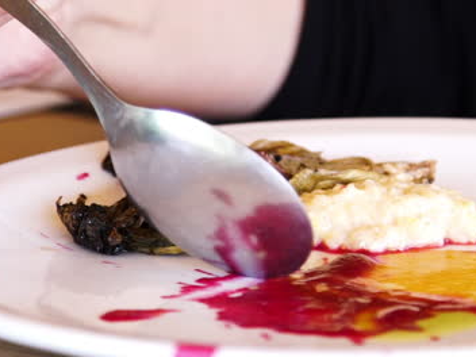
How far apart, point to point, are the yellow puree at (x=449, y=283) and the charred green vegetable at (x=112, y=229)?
10.4 centimetres.
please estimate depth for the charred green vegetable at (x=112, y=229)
41.5 centimetres.
